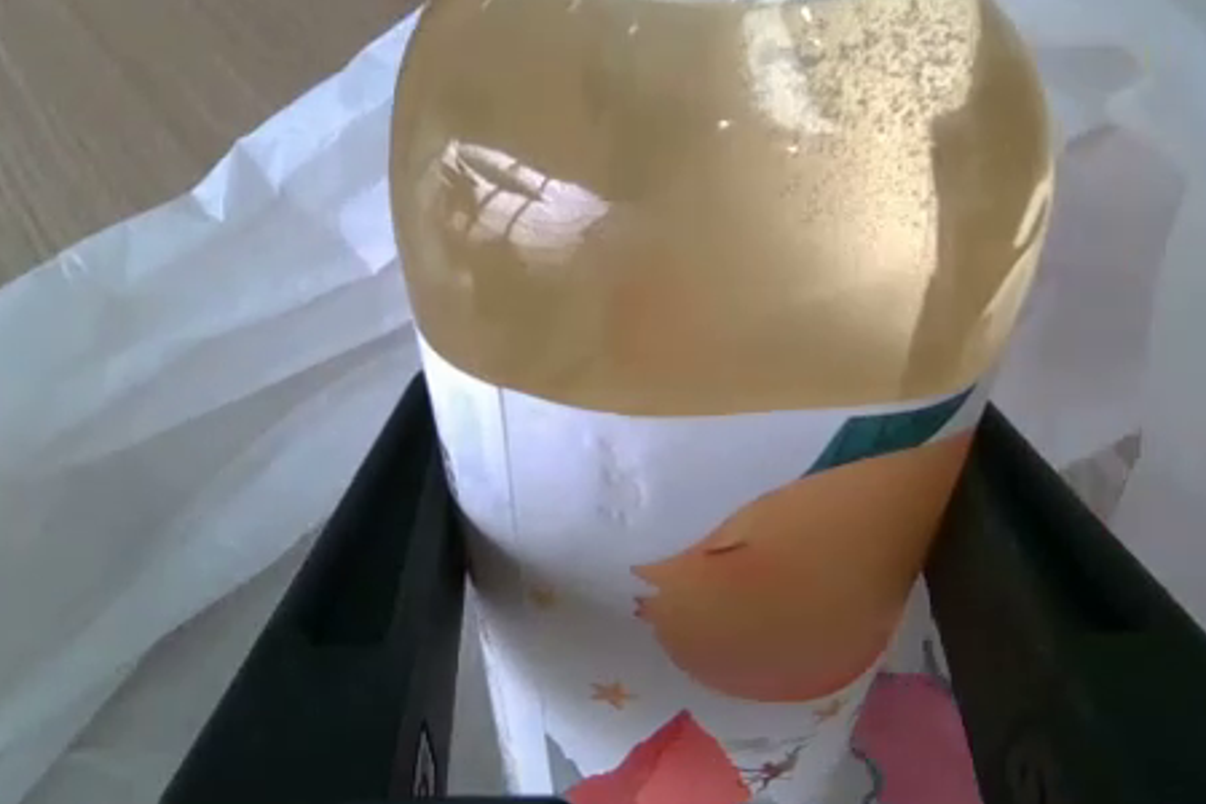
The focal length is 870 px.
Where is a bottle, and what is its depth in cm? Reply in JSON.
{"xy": [724, 170], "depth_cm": 7.2}
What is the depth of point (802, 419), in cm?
7.7
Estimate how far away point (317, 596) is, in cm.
8.5
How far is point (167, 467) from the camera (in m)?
0.219
